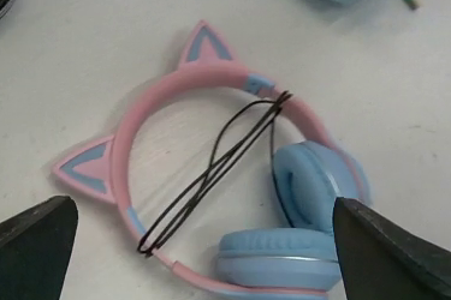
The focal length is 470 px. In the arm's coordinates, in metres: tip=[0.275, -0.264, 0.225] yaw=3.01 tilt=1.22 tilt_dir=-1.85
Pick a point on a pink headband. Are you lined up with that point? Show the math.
Pink headband: at (96, 168)
Spot straight below the gripper: (101, 259)
Error right in the picture ≈ -0.009 m
Error up in the picture ≈ 0.065 m
Picture right, in the arm's axes = (cos(yaw), sin(yaw)) = (cos(3.01), sin(3.01)) = (-0.991, 0.131)
Picture up, in the arm's axes = (-sin(yaw), cos(yaw)) = (-0.131, -0.991)
Move = error right × picture right + error up × picture up = -0.009 × (-0.991, 0.131) + 0.065 × (-0.131, -0.991) = (0.000, -0.066) m
Goal = tip + move = (0.275, -0.264) + (0.000, -0.066) = (0.275, -0.330) m
Distance to move = √(0.000² + (-0.066)²) = 0.066 m
Lined up (within 0.02 m)? 0.066 ≥ 0.02, so no
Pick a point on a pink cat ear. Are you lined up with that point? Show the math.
Pink cat ear: at (206, 47)
Spot straight below the gripper: (101, 259)
Error right in the picture ≈ 0.067 m
Error up in the picture ≈ 0.171 m
Picture right, in the arm's axes = (cos(yaw), sin(yaw)) = (cos(3.01), sin(3.01)) = (-0.991, 0.131)
Picture up, in the arm's axes = (-sin(yaw), cos(yaw)) = (-0.131, -0.991)
Move = error right × picture right + error up × picture up = 0.067 × (-0.991, 0.131) + 0.171 × (-0.131, -0.991) = (-0.089, -0.161) m
Goal = tip + move = (0.275, -0.264) + (-0.089, -0.161) = (0.186, -0.425) m
Distance to move = √((-0.089)² + (-0.161)²) = 0.184 m
Lined up (within 0.02 m)? 0.184 ≥ 0.02, so no
